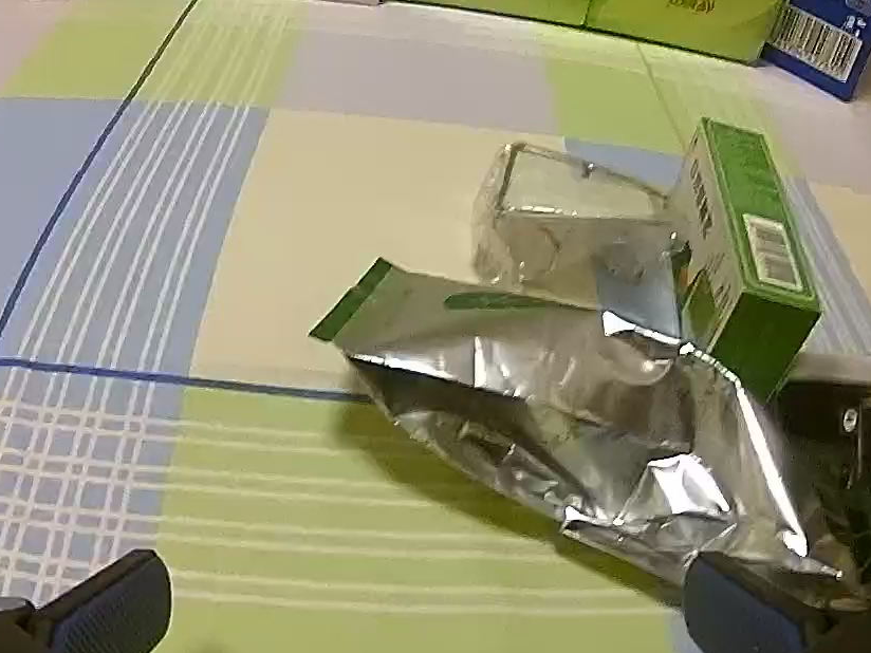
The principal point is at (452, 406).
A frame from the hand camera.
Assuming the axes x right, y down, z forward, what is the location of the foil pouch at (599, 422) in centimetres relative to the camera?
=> [4.6, 1.5, 21.0]
